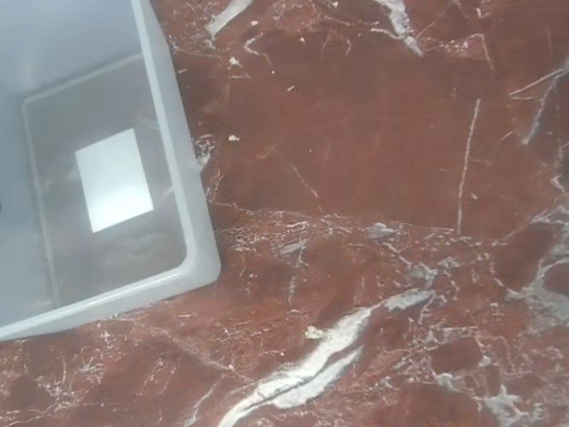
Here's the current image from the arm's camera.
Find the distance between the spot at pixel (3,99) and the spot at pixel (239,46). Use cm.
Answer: about 13.4 cm
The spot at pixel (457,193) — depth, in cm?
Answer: about 25.2 cm
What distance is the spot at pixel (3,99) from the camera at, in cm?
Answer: about 28.4 cm
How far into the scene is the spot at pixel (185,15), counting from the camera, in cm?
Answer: about 29.3 cm
